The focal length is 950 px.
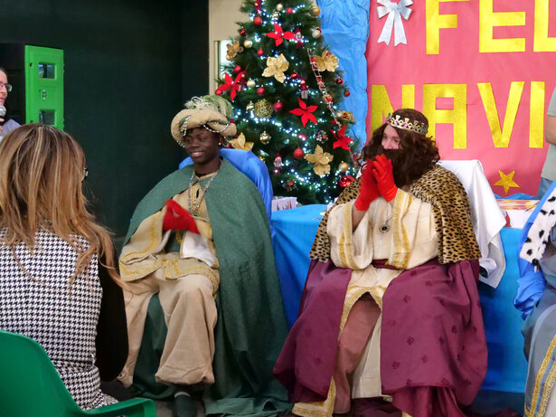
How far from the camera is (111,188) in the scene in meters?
11.0

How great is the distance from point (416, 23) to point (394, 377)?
147 inches

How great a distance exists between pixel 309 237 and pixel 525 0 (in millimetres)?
2937

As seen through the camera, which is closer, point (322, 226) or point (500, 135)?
point (322, 226)

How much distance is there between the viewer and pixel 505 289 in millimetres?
4636

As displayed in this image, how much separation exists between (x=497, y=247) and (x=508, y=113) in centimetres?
260

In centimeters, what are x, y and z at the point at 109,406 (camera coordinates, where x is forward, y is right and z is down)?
(236, -41, 49)

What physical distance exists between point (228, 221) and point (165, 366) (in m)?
0.80

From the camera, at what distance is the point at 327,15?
717 centimetres

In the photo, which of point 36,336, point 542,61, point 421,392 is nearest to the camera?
point 36,336

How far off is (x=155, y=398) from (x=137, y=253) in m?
0.72

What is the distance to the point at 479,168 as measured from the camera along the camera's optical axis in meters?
4.76

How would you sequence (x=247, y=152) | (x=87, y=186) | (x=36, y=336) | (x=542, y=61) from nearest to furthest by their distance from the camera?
(x=36, y=336)
(x=247, y=152)
(x=542, y=61)
(x=87, y=186)

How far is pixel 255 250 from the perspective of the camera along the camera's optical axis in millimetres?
4729

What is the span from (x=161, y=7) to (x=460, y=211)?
8105 millimetres

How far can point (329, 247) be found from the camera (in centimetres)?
451

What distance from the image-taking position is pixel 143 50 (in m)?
11.5

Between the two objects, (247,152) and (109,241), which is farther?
(247,152)

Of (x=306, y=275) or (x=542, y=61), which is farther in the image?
(x=542, y=61)

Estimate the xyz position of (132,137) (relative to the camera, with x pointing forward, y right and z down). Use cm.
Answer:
(1138, -173, -84)

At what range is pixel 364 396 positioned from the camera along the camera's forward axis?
14.1 ft

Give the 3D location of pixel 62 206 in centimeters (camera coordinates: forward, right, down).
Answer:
(246, -55, 0)

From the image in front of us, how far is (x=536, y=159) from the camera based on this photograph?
273 inches
